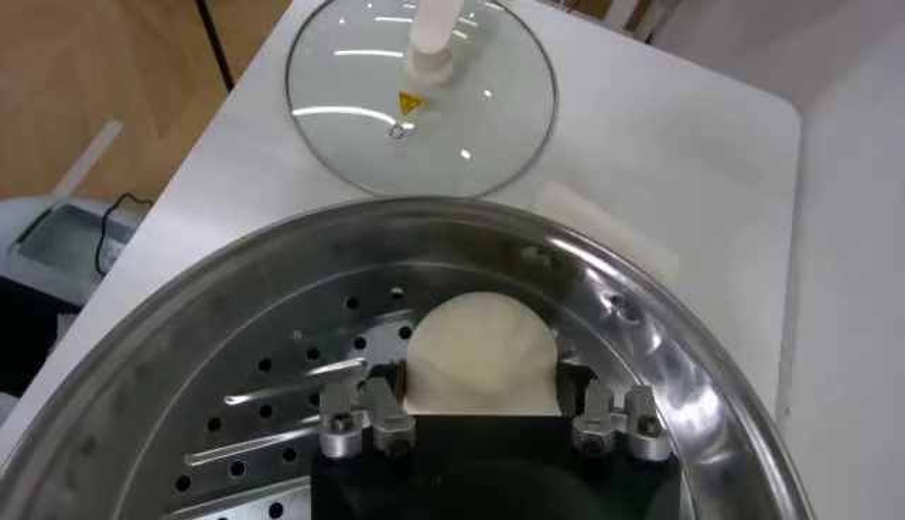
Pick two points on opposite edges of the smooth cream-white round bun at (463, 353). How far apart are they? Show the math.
Physical span ≈ 7.4 cm
Opposite edges: (406, 353), (557, 353)
Apparent span = 557 - 406 = 151 px
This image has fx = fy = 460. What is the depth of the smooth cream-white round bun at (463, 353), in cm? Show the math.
Distance from the camera = focal length · physical span / apparent span = 460 · 7.4 / 151 = 22.5 cm
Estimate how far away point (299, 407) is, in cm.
23.6
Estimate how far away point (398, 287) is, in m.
0.261
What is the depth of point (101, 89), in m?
1.301
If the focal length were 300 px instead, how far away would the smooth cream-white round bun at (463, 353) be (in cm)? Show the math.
Distance from the camera = focal length · physical span / apparent span = 300 · 7.4 / 151 = 14.7 cm
